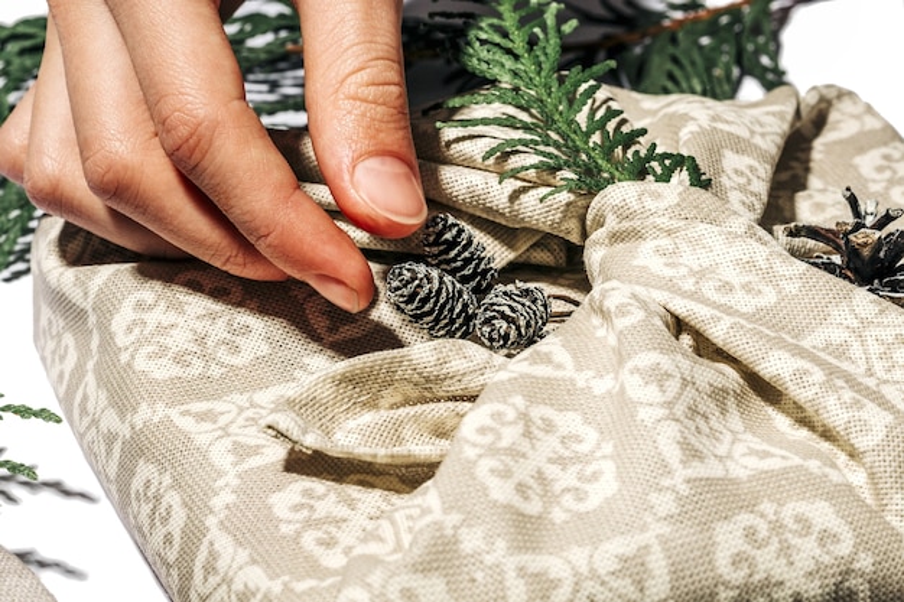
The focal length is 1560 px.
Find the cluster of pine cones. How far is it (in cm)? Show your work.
Pixel: (465, 290)
Edges: (406, 262), (542, 335)
Span in the image = √((542 − 406)² + (335 − 262)²) = 154 px
Real span ≈ 2.8 cm
Depth = focal length × real span / span in the image = 1560 × 2.8 / 154 = 28.4 cm
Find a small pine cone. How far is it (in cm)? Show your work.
Pixel: (432, 299)
Edges: (389, 272), (472, 326)
Span in the image = √((472 − 389)² + (326 − 272)²) = 99 px
Real span ≈ 1.8 cm
Depth = focal length × real span / span in the image = 1560 × 1.8 / 99 = 28.4 cm
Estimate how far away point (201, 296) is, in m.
0.295
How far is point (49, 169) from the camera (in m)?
0.310
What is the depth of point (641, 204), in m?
0.280
